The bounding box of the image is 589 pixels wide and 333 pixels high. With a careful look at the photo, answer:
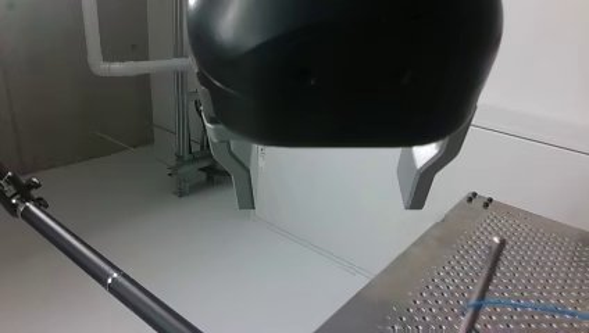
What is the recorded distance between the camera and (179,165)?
6.673 ft

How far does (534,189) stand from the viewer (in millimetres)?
1196

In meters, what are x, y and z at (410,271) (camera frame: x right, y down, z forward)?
(0.152, 0.125, 0.579)

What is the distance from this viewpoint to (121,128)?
2.511 meters

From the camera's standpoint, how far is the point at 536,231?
72.5cm

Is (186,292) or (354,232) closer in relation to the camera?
(186,292)

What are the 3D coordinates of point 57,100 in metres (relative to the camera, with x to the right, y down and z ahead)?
(-1.237, -0.406, 2.170)

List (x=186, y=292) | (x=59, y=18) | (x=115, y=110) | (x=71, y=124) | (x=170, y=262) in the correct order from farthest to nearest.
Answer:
(x=115, y=110) → (x=71, y=124) → (x=59, y=18) → (x=170, y=262) → (x=186, y=292)

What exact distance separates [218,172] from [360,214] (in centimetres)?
94.1

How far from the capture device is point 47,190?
2042mm

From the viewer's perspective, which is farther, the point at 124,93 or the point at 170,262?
the point at 124,93

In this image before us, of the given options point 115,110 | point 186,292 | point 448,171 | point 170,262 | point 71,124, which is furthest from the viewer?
point 115,110

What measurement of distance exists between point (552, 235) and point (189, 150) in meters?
1.707

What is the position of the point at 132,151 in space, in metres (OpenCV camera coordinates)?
(-1.020, -0.170, 2.590)

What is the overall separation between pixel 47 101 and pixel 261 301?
1.544 m

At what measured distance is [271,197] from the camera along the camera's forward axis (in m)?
1.869

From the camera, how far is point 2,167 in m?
0.672

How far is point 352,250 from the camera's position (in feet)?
5.458

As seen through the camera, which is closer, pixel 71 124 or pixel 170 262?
pixel 170 262

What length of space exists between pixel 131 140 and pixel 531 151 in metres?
2.197

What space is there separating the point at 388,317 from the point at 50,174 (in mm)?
2225

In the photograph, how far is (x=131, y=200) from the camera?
6.677 ft

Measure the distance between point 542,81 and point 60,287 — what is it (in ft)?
5.383
